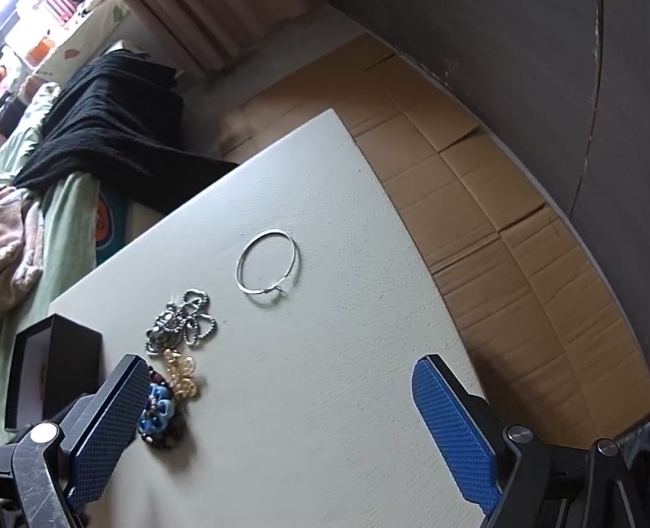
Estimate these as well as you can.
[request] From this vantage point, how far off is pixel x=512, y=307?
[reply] 560 mm
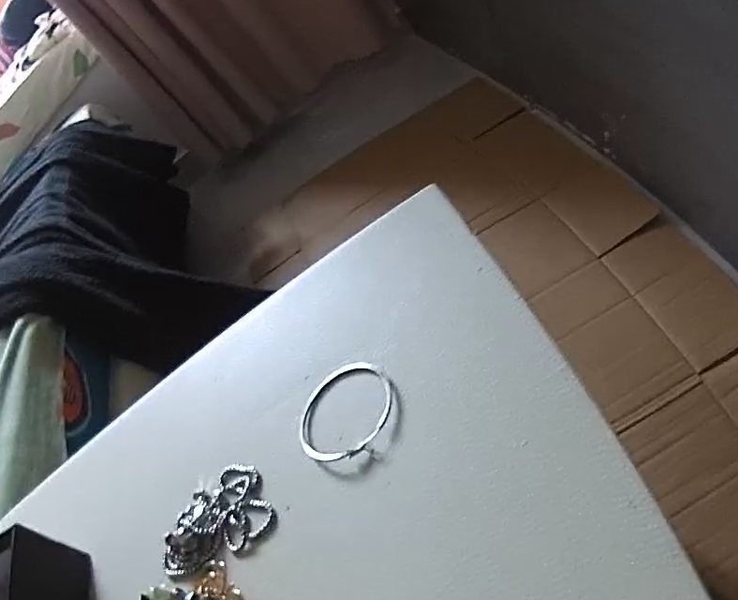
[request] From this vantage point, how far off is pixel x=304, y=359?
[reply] 302 mm
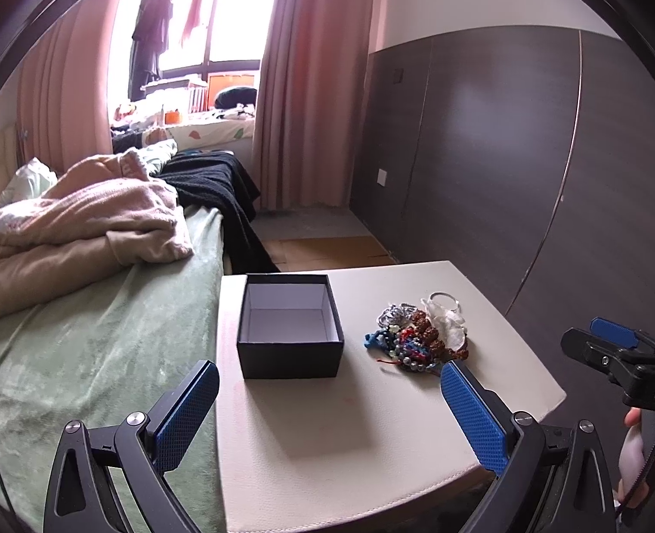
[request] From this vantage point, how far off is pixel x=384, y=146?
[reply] 1341 mm
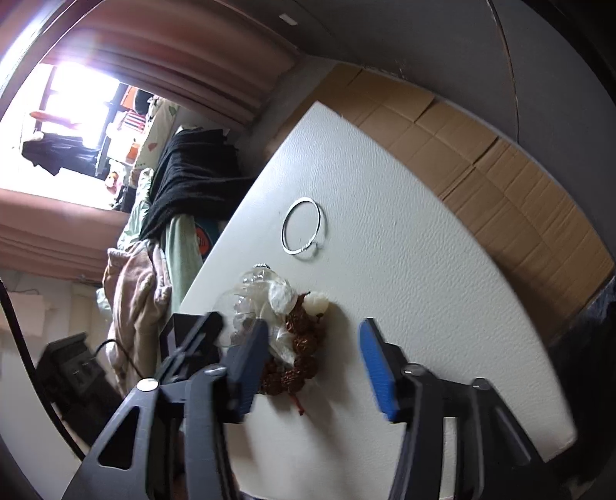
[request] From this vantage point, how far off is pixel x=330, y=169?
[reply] 190 mm
